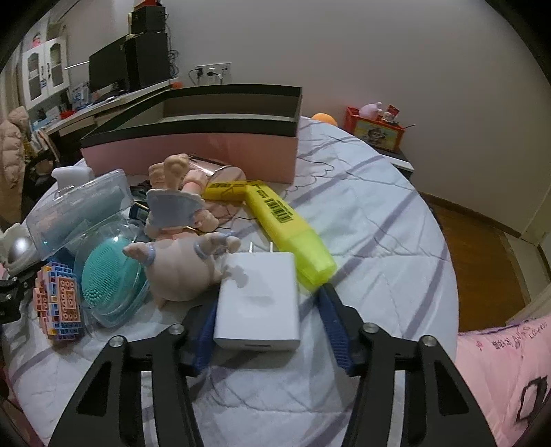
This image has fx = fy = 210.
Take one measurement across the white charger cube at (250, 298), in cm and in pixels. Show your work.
Actual size ≈ 3.8 cm
Edges: (219, 297), (298, 301)
Apparent size = √((298 - 219)² + (301 - 297)²) = 79 px
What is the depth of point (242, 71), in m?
0.97
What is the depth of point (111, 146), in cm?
17.2
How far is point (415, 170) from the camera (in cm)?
122.2
